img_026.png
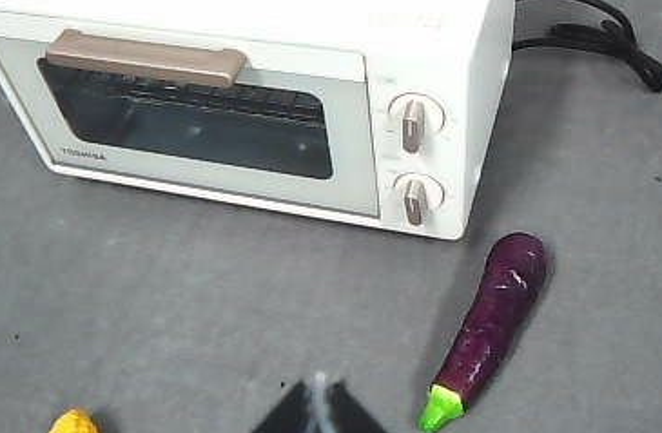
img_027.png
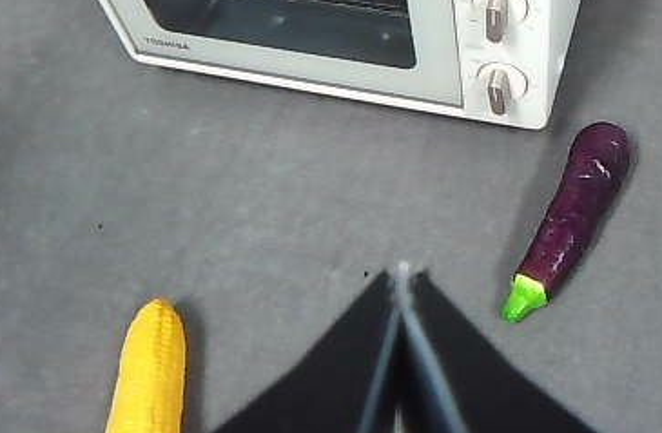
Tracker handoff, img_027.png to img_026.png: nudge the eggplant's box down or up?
Down.
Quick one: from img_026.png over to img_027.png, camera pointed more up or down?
Down.
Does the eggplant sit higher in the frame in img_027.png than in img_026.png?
Yes.
